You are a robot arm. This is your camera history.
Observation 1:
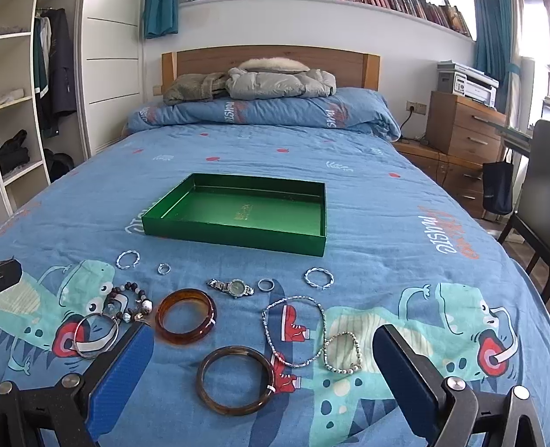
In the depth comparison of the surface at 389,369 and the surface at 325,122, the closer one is the surface at 389,369.
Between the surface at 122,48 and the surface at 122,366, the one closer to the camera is the surface at 122,366.
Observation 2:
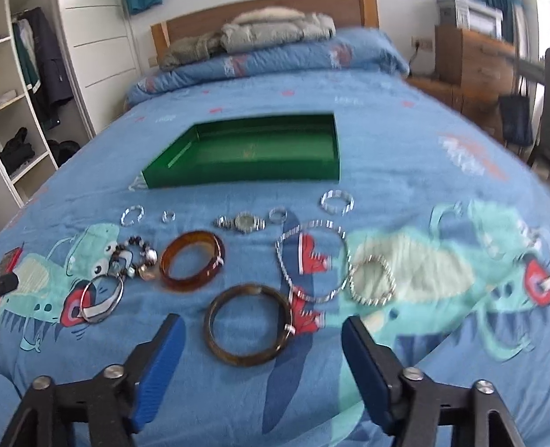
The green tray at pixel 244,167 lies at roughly 35.9 cm from the camera.
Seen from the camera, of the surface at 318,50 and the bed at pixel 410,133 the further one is the surface at 318,50.
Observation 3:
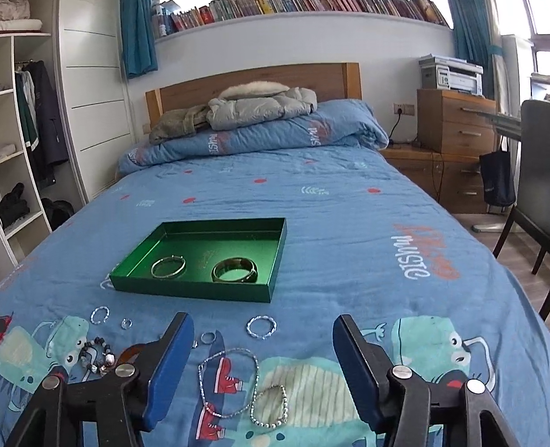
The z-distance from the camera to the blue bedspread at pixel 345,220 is 60.5 cm.
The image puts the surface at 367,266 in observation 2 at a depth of 24.1 cm.
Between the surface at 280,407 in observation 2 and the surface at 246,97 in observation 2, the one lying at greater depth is the surface at 246,97 in observation 2.
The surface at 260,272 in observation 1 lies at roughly 35.7 cm from the camera.
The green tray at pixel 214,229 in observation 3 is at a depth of 59.0 cm.
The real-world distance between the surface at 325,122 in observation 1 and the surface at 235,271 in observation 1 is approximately 122.7 cm.
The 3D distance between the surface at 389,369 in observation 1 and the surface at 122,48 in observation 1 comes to 219.8 cm.
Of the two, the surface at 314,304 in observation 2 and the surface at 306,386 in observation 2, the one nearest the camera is the surface at 306,386 in observation 2.
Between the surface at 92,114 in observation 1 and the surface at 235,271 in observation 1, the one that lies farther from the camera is the surface at 92,114 in observation 1.
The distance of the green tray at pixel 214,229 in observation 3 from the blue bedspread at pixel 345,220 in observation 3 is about 29.7 cm.
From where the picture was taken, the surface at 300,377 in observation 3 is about 26.2 cm away.
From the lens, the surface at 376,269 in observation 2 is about 23.6 cm away.
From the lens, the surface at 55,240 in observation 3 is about 71.1 cm away.
